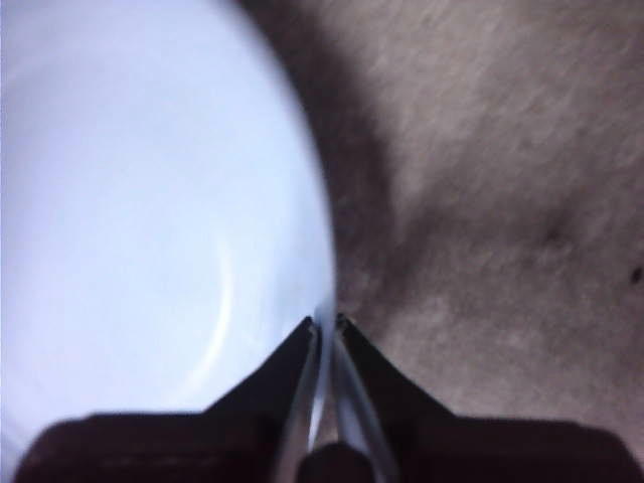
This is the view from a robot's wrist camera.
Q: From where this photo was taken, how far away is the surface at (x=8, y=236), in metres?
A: Approx. 0.168 m
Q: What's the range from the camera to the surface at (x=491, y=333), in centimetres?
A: Approx. 13.7 cm
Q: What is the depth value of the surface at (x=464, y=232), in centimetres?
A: Approx. 13.7 cm
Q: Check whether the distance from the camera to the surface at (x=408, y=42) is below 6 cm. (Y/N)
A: N
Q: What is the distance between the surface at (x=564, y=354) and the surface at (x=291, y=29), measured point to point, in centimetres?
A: Approx. 13.0 cm
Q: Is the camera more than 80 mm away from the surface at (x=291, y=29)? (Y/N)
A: Y
